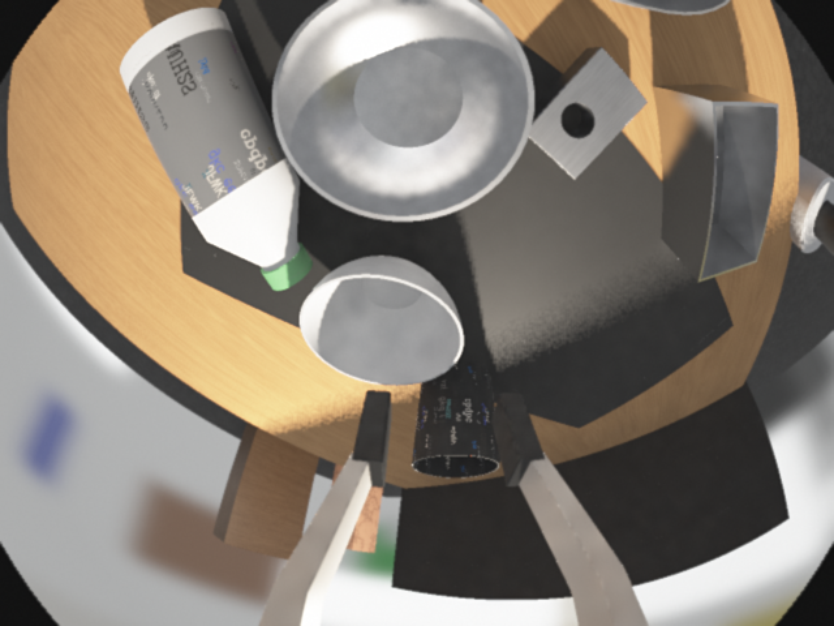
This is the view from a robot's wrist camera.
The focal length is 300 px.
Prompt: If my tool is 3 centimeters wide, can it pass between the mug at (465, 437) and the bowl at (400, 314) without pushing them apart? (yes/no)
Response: yes

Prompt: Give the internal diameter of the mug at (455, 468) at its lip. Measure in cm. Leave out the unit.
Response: 7

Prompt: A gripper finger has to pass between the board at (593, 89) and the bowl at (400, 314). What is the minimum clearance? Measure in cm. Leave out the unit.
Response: 9

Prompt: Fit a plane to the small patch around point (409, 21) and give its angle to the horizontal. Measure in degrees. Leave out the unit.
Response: 47

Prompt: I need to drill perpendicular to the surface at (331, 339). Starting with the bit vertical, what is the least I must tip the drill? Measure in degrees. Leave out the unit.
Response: 72

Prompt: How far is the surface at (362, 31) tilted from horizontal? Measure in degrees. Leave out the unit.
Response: 48

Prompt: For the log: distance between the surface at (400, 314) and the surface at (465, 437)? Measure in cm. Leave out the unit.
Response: 11

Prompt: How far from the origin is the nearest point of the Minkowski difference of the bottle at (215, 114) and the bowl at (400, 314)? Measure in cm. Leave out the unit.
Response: 1

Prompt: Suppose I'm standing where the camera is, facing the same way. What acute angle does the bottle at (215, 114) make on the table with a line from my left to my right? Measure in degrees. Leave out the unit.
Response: 73

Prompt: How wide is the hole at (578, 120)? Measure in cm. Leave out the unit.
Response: 2

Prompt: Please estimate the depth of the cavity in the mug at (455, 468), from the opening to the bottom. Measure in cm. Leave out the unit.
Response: 9

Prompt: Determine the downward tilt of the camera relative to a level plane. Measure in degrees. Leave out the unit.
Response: 45

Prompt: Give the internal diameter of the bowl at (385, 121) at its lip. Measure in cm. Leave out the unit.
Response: 10

